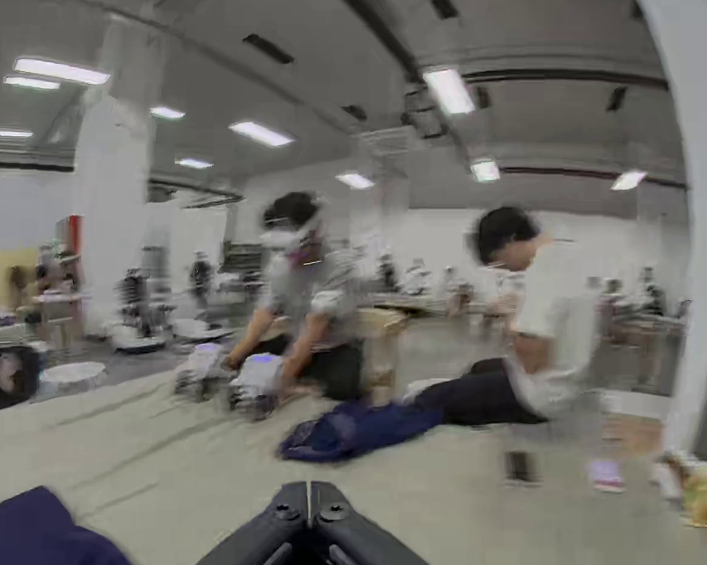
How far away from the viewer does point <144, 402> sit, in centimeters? The camera is 93.5 cm from point <144, 402>.
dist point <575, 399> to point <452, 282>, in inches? Close to 308.3 in.
